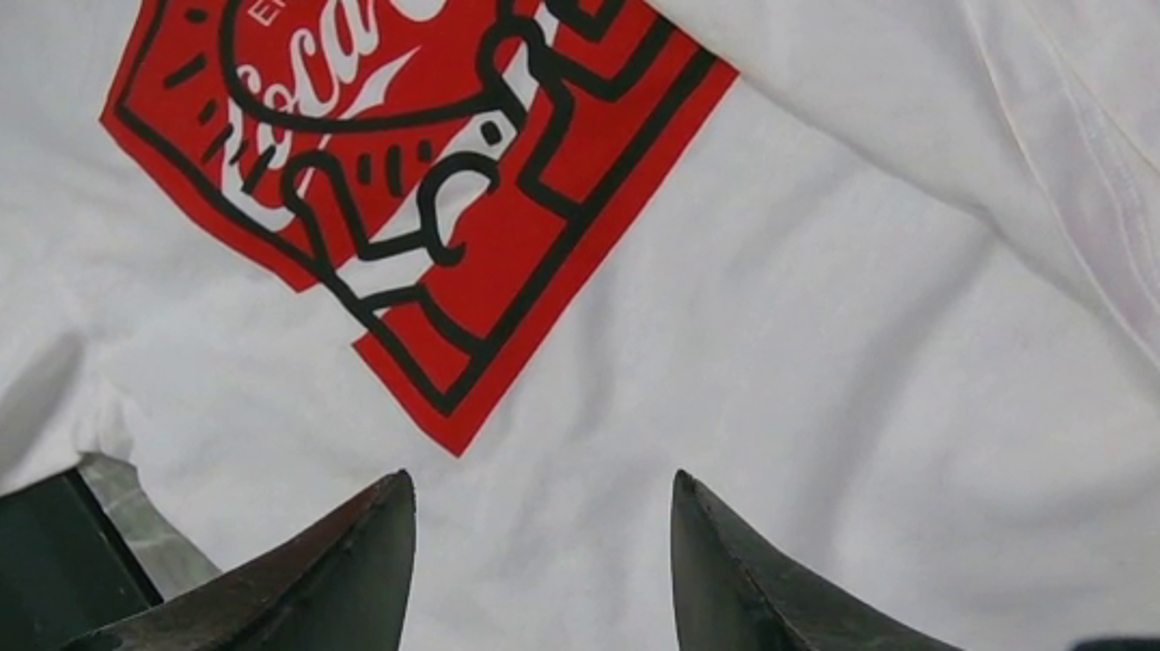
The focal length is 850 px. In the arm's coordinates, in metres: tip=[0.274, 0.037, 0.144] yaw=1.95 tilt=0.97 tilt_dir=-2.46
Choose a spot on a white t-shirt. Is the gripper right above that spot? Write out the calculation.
White t-shirt: pixel (488, 240)
Going straight down, the gripper lands at: (723, 462)
Offset right in the picture ≈ -0.085 m
Offset up in the picture ≈ 0.078 m
Picture right, in the arm's axes = (cos(yaw), sin(yaw)) = (cos(1.95), sin(1.95)) = (-0.370, 0.929)
Picture up, in the arm's axes = (-sin(yaw), cos(yaw)) = (-0.929, -0.370)
Move = offset right × picture right + offset up × picture up = -0.085 × (-0.370, 0.929) + 0.078 × (-0.929, -0.370) = (-0.041, -0.108) m
New position = tip + move = (0.274, 0.037) + (-0.041, -0.108) = (0.233, -0.071) m
Length of the move = √((-0.041)² + (-0.108)²) = 0.116 m
Lined up (within 0.02 m)? 0.116 ≥ 0.02, so no
